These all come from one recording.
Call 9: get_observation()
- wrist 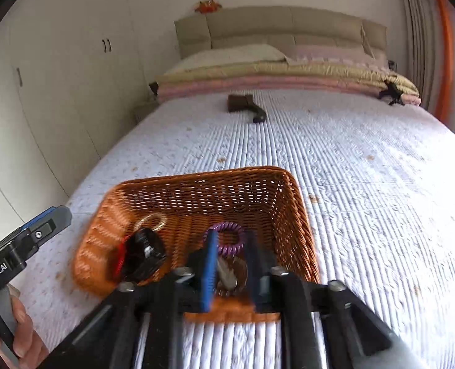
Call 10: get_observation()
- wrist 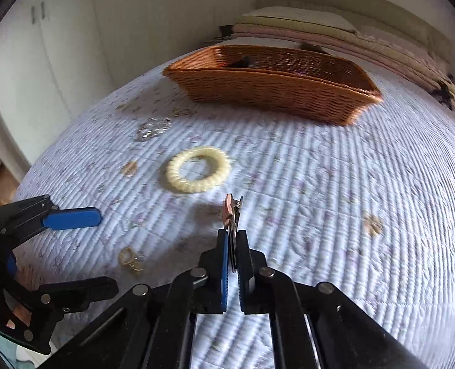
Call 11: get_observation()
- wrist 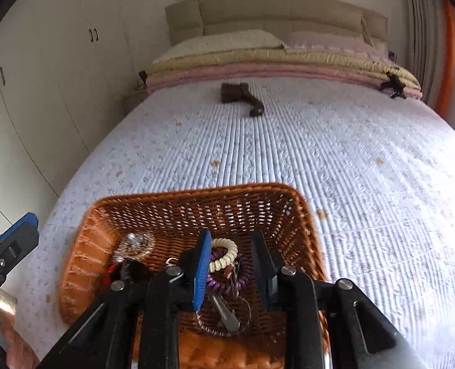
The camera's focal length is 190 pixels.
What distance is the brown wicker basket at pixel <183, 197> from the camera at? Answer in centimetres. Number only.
21.6

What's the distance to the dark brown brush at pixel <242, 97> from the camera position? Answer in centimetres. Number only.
58.0

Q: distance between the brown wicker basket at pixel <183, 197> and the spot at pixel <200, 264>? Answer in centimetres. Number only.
13.7

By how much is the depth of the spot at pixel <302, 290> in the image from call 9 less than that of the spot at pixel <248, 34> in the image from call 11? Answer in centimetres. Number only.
76.1

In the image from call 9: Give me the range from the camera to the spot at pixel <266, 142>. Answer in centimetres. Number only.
44.0

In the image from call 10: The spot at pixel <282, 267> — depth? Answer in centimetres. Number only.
11.2

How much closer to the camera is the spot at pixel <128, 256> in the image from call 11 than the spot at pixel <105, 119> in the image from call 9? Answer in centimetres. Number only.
100.3

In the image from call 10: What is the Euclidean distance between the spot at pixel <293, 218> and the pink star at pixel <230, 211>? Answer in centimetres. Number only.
4.9

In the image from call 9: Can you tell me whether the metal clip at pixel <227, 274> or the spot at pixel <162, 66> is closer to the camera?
metal clip at pixel <227, 274>

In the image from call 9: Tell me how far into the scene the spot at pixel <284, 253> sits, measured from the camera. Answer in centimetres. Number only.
19.2

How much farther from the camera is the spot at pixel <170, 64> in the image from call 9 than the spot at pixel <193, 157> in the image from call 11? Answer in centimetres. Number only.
112.9

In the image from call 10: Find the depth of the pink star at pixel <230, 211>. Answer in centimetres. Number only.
12.4

